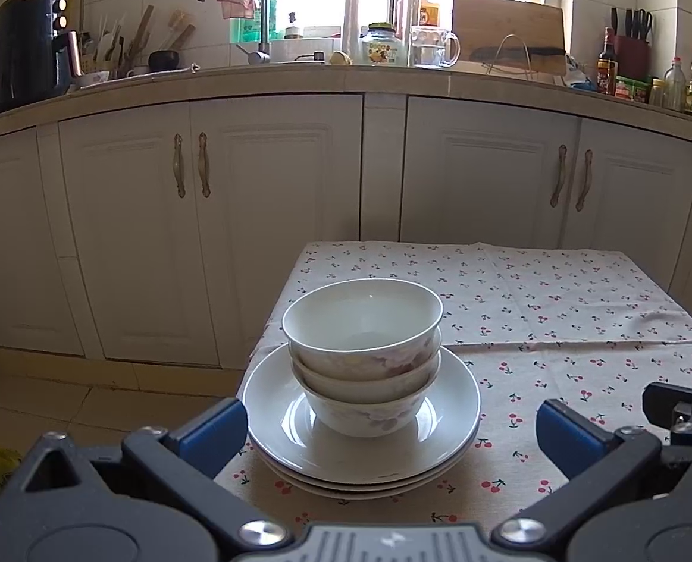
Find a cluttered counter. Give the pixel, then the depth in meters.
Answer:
[457,76], 0.760 meters

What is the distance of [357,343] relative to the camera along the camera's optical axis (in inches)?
13.26

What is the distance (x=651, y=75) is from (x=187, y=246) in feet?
4.71

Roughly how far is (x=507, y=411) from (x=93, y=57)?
5.024ft

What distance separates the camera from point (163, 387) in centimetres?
117.7

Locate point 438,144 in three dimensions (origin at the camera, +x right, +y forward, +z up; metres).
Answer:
(0.186, 0.869, 0.282)

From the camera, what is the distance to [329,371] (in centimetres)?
27.1

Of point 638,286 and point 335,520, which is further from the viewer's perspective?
point 638,286

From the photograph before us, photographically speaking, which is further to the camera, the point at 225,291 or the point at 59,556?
the point at 225,291

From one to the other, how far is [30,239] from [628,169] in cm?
153.9

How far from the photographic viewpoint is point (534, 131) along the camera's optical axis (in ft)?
2.75

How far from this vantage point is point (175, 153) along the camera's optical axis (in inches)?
35.23

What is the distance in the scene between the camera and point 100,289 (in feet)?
3.47

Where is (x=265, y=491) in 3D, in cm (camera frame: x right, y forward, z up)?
(-6.1, 29.1, -15.0)

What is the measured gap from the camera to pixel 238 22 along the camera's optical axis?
1182 millimetres

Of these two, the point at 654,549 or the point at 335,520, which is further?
the point at 335,520

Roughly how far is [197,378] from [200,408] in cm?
8.2

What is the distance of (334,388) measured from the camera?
0.902 feet
